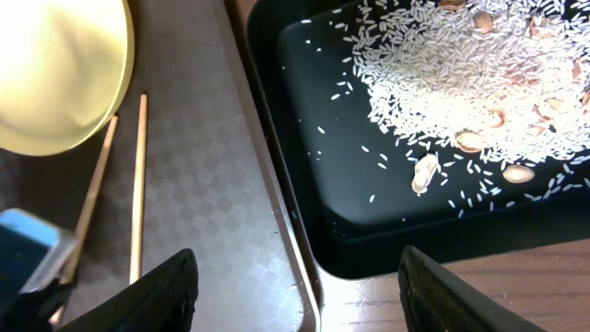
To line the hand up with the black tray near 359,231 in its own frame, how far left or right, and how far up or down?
Right by 0.051m and down by 0.069m
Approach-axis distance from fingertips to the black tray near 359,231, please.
~0.114m
